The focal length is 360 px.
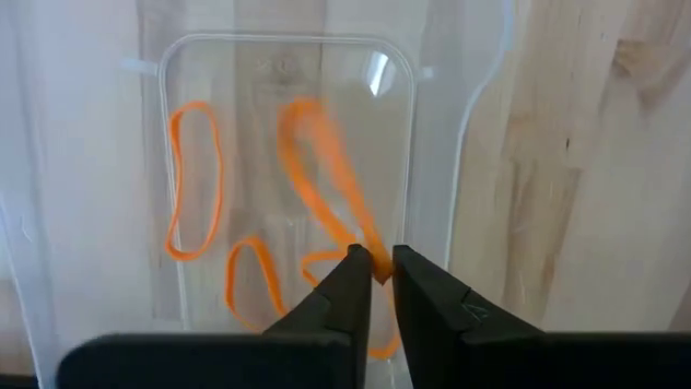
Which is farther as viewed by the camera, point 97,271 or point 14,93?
point 97,271

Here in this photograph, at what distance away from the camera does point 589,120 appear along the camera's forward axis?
17.7 cm

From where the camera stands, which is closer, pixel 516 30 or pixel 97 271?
pixel 516 30

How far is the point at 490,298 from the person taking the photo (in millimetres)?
204

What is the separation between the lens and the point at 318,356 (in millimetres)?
35

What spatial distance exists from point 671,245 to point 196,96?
0.268m

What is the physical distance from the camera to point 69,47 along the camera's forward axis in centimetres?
16.5

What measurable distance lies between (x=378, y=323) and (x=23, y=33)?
0.224 meters

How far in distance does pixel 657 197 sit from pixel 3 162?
0.341 m

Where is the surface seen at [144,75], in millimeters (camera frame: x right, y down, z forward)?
(-95, -56, 169)

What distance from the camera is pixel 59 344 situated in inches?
8.06

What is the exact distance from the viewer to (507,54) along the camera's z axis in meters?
0.169

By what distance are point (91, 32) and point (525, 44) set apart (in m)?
0.203

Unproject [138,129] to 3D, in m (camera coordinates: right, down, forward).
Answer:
(-0.102, -0.032, 0.175)

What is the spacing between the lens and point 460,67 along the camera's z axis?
0.170 m

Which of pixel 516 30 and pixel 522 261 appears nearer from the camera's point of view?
pixel 516 30

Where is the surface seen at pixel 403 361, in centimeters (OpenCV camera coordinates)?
(3.4, 9.6, 20.2)

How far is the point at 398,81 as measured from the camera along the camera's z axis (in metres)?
0.170

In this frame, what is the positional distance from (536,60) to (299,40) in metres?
0.114

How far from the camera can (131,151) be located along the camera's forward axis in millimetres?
178

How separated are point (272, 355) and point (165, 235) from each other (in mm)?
177
